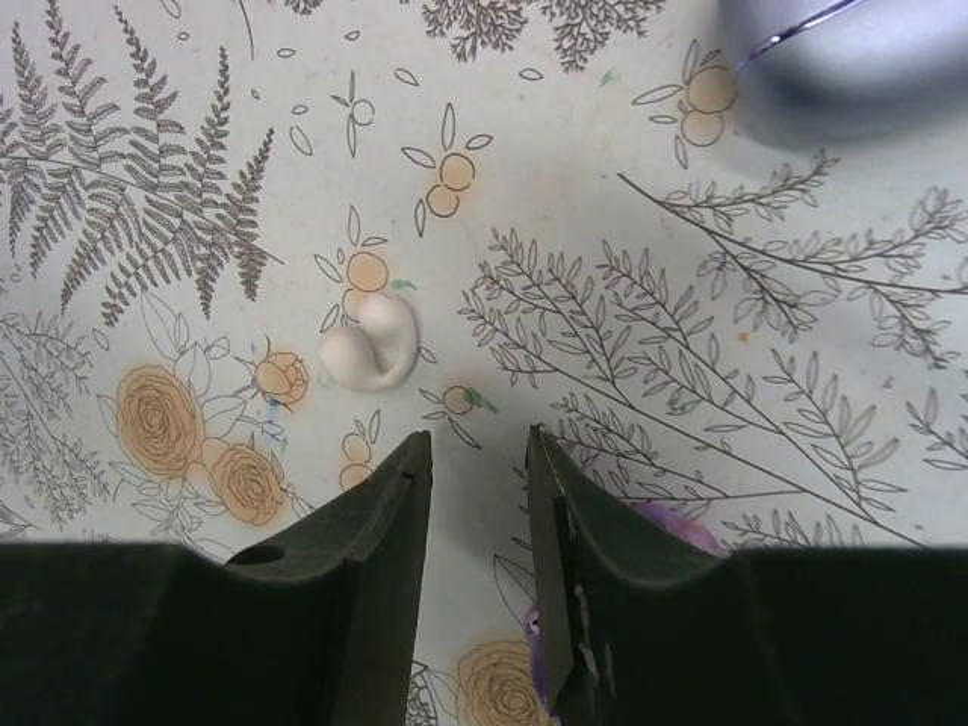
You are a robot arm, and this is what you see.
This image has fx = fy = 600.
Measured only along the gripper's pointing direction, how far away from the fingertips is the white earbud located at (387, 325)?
approx. 3.2 cm
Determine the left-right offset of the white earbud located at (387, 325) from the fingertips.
left by 2.5 cm
